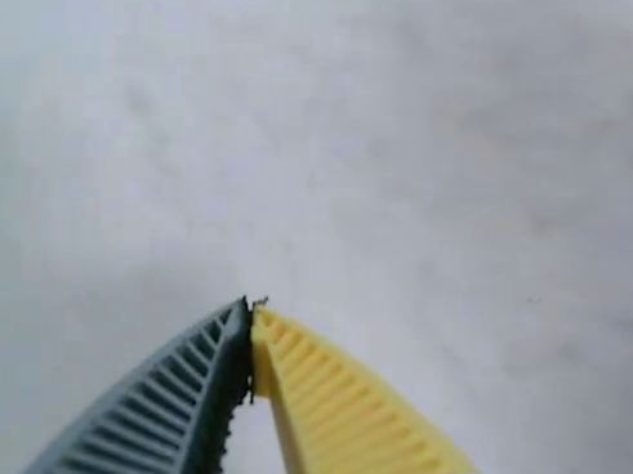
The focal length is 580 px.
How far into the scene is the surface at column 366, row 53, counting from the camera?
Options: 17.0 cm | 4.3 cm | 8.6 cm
17.0 cm

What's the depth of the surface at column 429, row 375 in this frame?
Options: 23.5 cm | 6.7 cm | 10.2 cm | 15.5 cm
15.5 cm

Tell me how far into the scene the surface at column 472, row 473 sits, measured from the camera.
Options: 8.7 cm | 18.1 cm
8.7 cm

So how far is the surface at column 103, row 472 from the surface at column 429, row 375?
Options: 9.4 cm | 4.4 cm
9.4 cm

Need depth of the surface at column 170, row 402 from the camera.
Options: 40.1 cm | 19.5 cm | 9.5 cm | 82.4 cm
9.5 cm

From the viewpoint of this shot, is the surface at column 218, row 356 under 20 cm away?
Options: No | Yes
Yes

